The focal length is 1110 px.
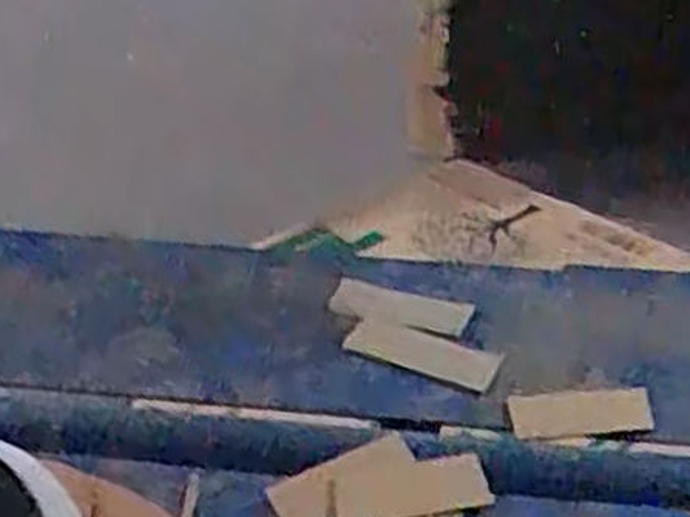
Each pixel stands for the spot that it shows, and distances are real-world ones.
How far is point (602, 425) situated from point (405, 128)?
205mm

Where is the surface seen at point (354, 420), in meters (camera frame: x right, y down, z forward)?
(0.005, 0.092, 0.626)

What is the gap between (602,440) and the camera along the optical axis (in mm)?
593

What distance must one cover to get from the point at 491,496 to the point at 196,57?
355 mm

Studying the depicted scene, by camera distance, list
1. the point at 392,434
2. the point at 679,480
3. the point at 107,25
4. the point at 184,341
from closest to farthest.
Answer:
the point at 679,480 < the point at 392,434 < the point at 184,341 < the point at 107,25

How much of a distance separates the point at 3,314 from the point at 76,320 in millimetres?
44

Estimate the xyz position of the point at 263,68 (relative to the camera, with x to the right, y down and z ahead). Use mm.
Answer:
(-53, -122, 728)

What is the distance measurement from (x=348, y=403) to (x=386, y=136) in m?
0.163

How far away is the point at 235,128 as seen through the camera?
76.9cm

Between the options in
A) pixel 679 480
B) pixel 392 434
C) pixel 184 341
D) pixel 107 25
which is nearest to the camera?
pixel 679 480

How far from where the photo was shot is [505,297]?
0.698 meters

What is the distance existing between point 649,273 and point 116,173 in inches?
15.76

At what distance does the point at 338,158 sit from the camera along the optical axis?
71.0cm

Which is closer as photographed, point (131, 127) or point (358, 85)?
point (358, 85)

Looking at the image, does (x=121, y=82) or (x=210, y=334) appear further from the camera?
(x=121, y=82)

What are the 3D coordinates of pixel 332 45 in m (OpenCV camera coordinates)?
(-0.007, -0.123, 0.649)

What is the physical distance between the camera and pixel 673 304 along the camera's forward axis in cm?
61.5

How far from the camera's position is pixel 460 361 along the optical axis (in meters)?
0.672

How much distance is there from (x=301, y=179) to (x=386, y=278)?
0.087 m

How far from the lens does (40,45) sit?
2.577 ft

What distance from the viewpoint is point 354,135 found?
2.250ft

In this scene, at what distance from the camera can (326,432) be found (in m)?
0.612

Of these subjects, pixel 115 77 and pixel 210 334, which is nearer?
pixel 210 334
